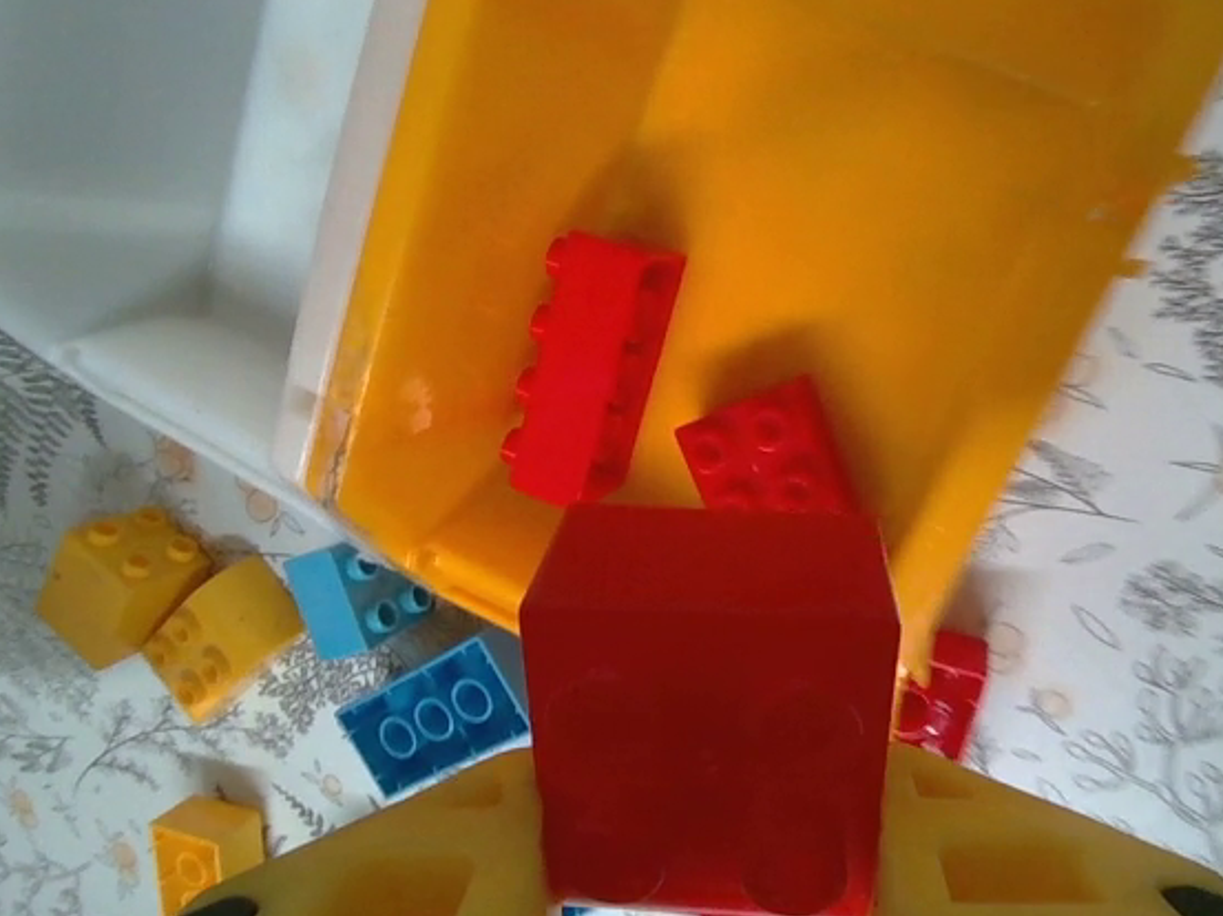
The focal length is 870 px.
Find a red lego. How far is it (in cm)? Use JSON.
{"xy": [602, 326], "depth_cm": 19.5}
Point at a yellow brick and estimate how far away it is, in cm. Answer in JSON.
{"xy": [124, 569], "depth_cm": 27.4}
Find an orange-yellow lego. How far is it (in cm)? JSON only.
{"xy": [208, 841], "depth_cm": 29.6}
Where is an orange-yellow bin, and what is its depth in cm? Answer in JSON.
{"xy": [901, 142], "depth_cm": 19.7}
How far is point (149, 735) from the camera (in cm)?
33.0
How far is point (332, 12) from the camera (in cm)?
23.6
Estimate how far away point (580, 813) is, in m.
0.08
